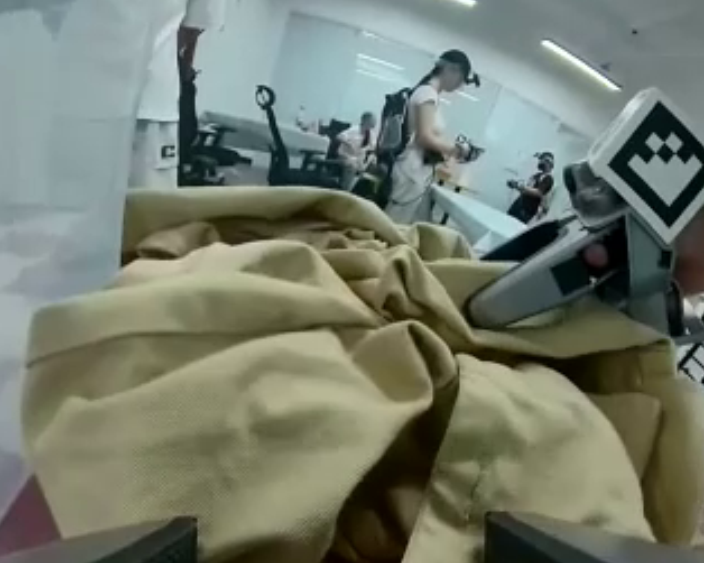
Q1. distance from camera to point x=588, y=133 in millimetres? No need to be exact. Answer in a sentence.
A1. I'd say 4674mm.

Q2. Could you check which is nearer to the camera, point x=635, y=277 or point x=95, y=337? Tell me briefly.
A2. Point x=95, y=337.

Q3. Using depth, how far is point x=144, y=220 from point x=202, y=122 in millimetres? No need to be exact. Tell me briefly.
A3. Roughly 3355mm.

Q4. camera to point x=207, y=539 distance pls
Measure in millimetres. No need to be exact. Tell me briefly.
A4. 65mm or so.

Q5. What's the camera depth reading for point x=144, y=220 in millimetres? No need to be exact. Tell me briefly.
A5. Depth: 252mm.

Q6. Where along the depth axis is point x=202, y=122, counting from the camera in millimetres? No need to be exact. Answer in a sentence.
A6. I'd estimate 3009mm.

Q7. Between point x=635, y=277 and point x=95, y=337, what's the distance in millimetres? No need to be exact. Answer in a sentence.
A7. The distance is about 263mm.

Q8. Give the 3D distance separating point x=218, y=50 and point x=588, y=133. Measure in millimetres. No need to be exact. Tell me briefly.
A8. About 5152mm, straight-line.

